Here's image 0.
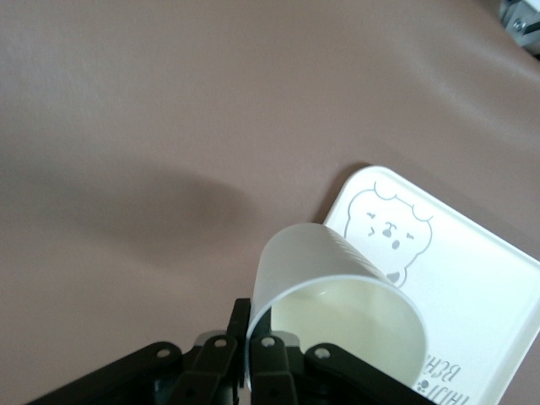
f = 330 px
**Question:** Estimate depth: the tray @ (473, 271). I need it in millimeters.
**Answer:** ~353 mm

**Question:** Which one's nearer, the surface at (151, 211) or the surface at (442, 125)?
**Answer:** the surface at (151, 211)

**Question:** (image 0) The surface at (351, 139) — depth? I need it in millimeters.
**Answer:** ~302 mm

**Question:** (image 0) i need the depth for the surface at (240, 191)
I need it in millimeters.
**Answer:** ~286 mm

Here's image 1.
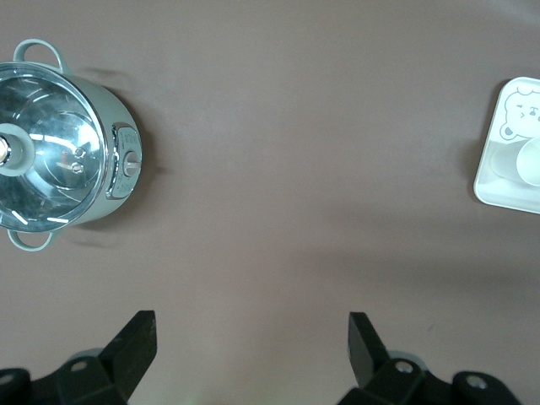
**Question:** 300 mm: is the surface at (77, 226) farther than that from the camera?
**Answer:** yes

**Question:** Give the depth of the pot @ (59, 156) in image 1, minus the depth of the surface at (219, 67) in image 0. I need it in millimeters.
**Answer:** 278 mm

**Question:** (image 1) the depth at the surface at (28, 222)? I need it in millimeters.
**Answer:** ~500 mm

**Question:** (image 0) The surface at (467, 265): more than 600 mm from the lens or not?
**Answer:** no

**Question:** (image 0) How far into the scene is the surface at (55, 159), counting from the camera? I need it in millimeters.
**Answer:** ~249 mm

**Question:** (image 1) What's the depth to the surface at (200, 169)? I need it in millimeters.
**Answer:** ~596 mm

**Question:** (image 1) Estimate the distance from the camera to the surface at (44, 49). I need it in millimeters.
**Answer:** ~571 mm

